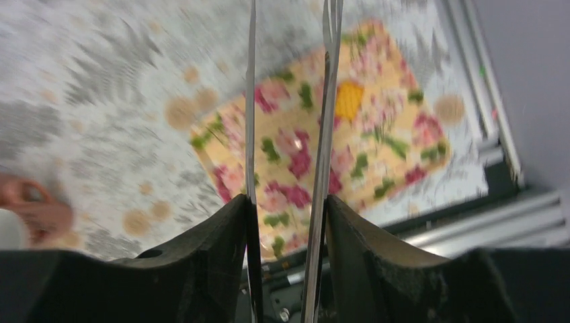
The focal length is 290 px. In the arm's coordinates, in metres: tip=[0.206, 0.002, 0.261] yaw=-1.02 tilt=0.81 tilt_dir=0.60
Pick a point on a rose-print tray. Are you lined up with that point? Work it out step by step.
Rose-print tray: at (390, 142)
Where the gripper would land, going straight down: (299, 166)
Offset right in the image ≈ 0.123 m
Offset up in the image ≈ 0.031 m
Image right, in the arm's axes = (cos(yaw), sin(yaw)) = (cos(-1.02), sin(-1.02)) = (0.523, -0.852)
Image up, in the arm's axes = (-sin(yaw), cos(yaw)) = (0.852, 0.523)
Move = offset right × image right + offset up × image up = 0.123 × (0.523, -0.852) + 0.031 × (0.852, 0.523) = (0.091, -0.089) m
New position = tip + move = (0.206, 0.002) + (0.091, -0.089) = (0.297, -0.087) m
Length of the move = √(0.091² + (-0.089)²) = 0.127 m
Lined up (within 0.02 m)? 0.127 ≥ 0.02, so no
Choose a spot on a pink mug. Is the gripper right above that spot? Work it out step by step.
Pink mug: at (46, 215)
Where the gripper would land, going straight down: (299, 166)
Offset right in the image ≈ -0.325 m
Offset up in the image ≈ -0.060 m
Image right, in the arm's axes = (cos(yaw), sin(yaw)) = (cos(-1.02), sin(-1.02)) = (0.523, -0.852)
Image up, in the arm's axes = (-sin(yaw), cos(yaw)) = (0.852, 0.523)
Move = offset right × image right + offset up × image up = -0.325 × (0.523, -0.852) + (-0.060) × (0.852, 0.523) = (-0.221, 0.246) m
New position = tip + move = (0.206, 0.002) + (-0.221, 0.246) = (-0.015, 0.248) m
Length of the move = √((-0.221)² + 0.246²) = 0.331 m
Lined up (within 0.02 m)? 0.331 ≥ 0.02, so no
